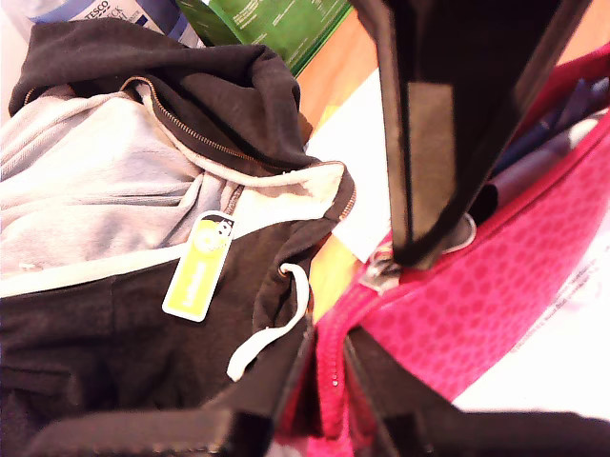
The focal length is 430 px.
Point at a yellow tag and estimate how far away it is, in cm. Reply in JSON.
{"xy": [187, 300], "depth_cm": 37.0}
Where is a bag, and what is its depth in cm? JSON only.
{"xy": [513, 248], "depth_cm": 14.8}
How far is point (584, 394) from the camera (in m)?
0.246
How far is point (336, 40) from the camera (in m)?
0.493
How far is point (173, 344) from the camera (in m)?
0.375
